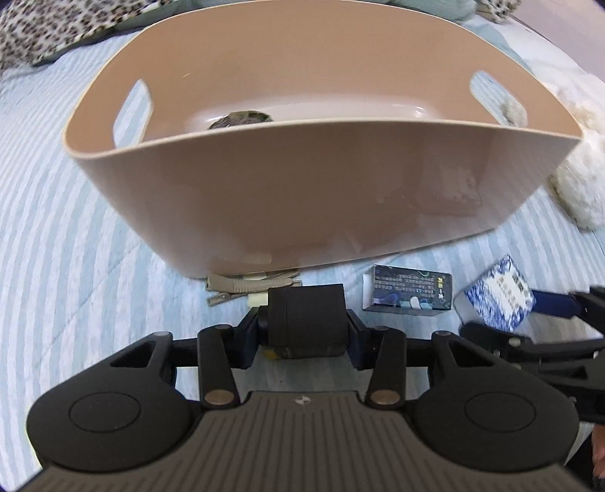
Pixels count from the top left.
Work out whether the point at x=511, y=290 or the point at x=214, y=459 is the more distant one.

point at x=511, y=290

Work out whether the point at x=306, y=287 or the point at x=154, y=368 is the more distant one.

point at x=306, y=287

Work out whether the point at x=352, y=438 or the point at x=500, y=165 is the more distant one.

point at x=500, y=165

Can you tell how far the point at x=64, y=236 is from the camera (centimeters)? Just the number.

16.9

